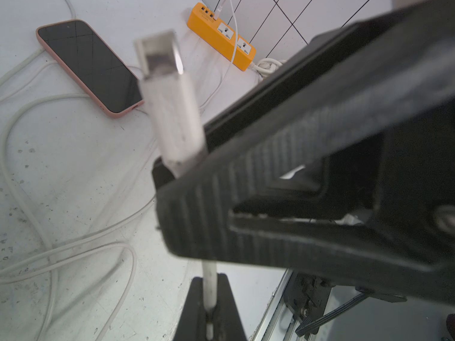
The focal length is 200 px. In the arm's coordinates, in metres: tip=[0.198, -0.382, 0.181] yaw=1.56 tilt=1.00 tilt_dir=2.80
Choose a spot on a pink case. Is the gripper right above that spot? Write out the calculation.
Pink case: at (90, 63)
Going straight down, the gripper lands at: (136, 278)
Gap right in the image ≈ -0.098 m
Gap up in the image ≈ 0.247 m
Image right, in the arm's axes = (cos(yaw), sin(yaw)) = (cos(1.56), sin(1.56)) = (0.011, 1.000)
Image up, in the arm's axes = (-sin(yaw), cos(yaw)) = (-1.000, 0.011)
Move = gap right * image right + gap up * image up = -0.098 * (0.011, 1.000) + 0.247 * (-1.000, 0.011) = (-0.248, -0.095) m
New position = tip + move = (0.198, -0.382) + (-0.248, -0.095) = (-0.050, -0.477) m
Length of the move = sqrt((-0.248)^2 + (-0.095)^2) = 0.266 m
Lined up (within 0.02 m)? 0.266 >= 0.02, so no
